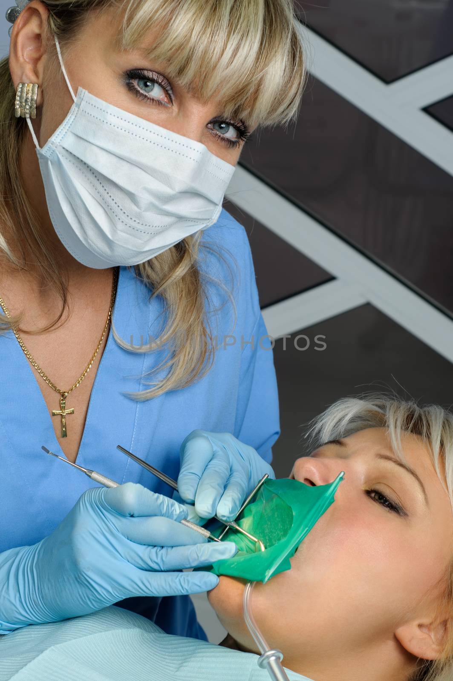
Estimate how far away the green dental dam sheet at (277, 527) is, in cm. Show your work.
Edges: (210, 570), (343, 472)
True span ≈ 11.7 cm
Span in pixels = √((343 - 210)² + (570 - 472)²) = 165 px
Focal length ≈ 1660 px
Depth = focal length · true span / span in pixels = 1660 · 11.7 / 165 = 117.7 cm
